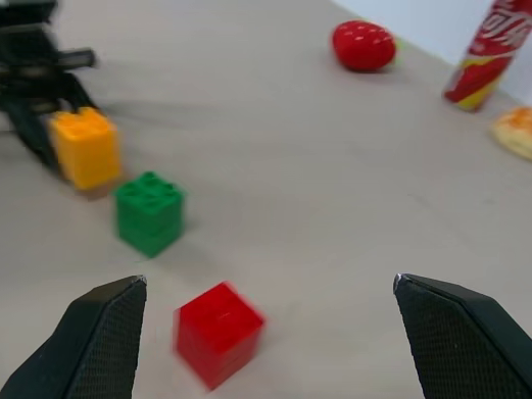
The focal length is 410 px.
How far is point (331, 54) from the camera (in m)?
0.59
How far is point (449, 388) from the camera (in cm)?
7.7
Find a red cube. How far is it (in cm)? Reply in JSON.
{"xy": [219, 327], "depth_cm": 17.8}
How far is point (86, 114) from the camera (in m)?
0.27
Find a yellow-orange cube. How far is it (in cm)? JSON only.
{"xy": [85, 137], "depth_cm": 25.2}
